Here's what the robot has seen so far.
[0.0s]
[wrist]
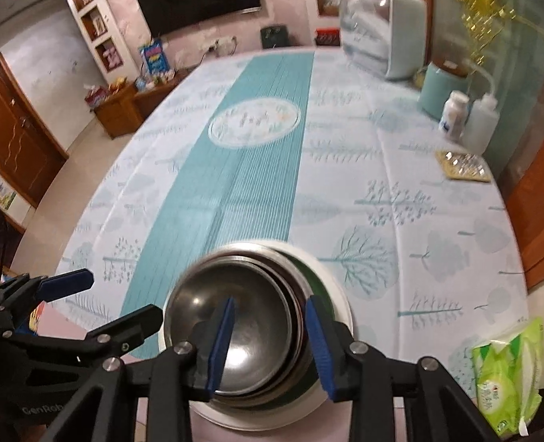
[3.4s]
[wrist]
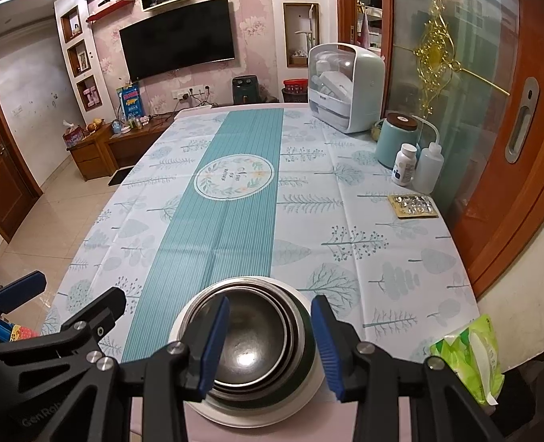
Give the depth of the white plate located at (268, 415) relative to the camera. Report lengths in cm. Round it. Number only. 23
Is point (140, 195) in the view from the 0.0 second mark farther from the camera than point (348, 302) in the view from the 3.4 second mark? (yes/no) Yes.
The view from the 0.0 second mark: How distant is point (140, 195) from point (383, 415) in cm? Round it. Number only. 50
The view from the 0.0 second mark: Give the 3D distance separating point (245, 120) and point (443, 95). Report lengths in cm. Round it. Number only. 45
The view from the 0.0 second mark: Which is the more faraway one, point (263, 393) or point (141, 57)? point (141, 57)
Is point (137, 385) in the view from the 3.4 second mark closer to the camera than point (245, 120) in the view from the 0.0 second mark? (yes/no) Yes.
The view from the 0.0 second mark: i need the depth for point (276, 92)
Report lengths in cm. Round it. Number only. 57
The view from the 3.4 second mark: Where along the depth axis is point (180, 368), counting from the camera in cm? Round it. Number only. 7
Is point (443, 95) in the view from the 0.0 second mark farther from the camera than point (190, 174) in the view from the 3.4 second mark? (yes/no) No.
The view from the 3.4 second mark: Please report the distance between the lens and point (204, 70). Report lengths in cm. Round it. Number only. 193
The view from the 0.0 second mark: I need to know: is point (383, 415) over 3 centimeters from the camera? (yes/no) Yes.
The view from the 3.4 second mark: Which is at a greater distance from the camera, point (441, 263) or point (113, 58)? point (113, 58)
